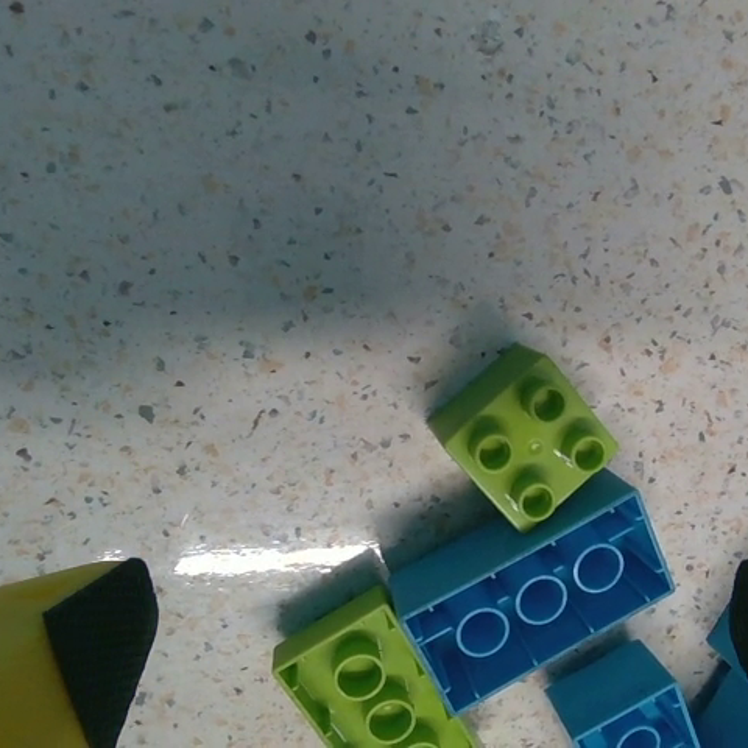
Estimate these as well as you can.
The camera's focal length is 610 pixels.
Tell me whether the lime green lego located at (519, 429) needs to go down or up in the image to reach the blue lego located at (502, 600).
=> down
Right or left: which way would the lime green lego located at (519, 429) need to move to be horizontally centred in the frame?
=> left
